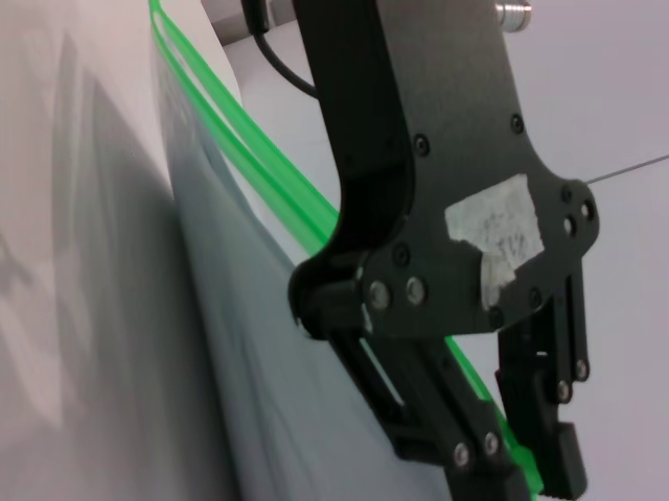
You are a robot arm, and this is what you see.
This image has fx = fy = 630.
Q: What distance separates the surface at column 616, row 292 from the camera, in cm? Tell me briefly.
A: The distance from the camera to the surface at column 616, row 292 is 46.7 centimetres.
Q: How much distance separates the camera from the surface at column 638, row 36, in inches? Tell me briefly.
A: The distance from the camera to the surface at column 638, row 36 is 23.0 inches.
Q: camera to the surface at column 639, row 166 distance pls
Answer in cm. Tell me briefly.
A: The surface at column 639, row 166 is at a depth of 51.8 centimetres.
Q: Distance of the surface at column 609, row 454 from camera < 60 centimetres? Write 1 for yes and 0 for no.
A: 1
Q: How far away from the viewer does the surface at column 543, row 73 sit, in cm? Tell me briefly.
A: The camera sees the surface at column 543, row 73 at a depth of 59.3 centimetres.
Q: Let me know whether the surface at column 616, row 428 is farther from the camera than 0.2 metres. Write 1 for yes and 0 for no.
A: 1
